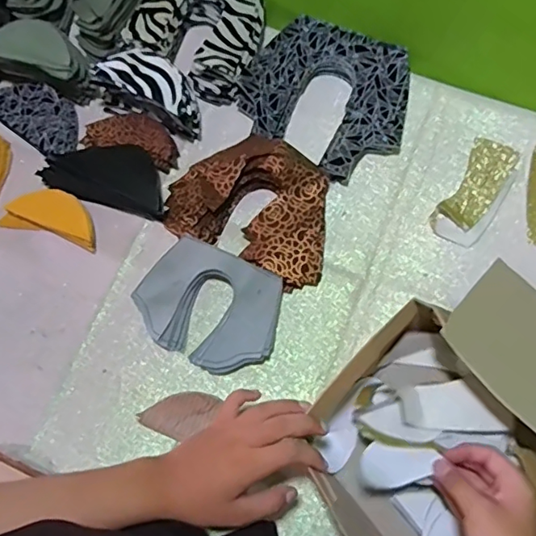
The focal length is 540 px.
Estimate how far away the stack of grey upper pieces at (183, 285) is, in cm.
57.3
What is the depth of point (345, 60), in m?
0.63
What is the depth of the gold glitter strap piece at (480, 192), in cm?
61.6
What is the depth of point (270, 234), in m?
0.58
